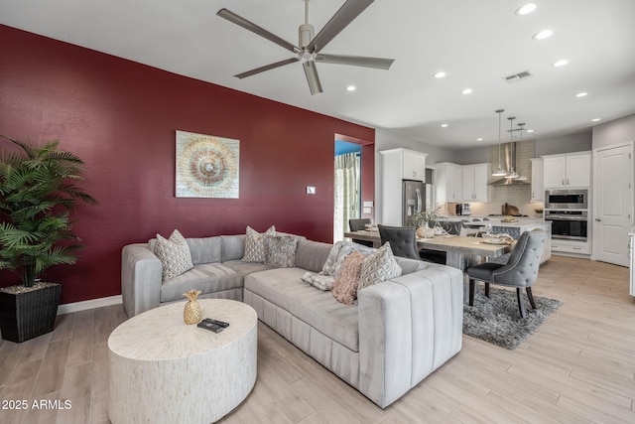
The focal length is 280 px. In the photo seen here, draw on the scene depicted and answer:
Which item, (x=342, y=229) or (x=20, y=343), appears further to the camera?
(x=342, y=229)

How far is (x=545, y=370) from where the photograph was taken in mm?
2057

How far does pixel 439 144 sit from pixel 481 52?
5.24 meters

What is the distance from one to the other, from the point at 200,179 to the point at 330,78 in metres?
2.22

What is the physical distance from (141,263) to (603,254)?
26.4 feet

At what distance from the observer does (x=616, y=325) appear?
9.26 ft

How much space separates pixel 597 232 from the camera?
583 cm

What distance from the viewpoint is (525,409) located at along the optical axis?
167 cm

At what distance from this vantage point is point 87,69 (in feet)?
10.3

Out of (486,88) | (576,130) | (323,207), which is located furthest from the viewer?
(576,130)

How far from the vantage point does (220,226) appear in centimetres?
413

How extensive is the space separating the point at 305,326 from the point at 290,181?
10.1 ft

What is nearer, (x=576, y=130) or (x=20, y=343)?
(x=20, y=343)

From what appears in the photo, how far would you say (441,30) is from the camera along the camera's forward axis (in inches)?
106

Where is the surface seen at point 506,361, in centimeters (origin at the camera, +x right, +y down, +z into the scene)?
(145, 115, 217)

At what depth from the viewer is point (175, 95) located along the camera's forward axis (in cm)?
371

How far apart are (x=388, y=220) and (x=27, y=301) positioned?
18.6 ft

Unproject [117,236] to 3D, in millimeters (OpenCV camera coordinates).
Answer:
(-2347, 291, 3318)

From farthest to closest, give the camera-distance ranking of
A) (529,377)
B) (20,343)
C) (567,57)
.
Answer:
1. (567,57)
2. (20,343)
3. (529,377)

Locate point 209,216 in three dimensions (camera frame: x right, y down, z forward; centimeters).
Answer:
(-153, 7, 402)

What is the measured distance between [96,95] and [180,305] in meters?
2.68

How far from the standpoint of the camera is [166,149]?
365 centimetres

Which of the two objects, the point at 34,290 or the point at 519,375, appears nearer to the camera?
the point at 519,375
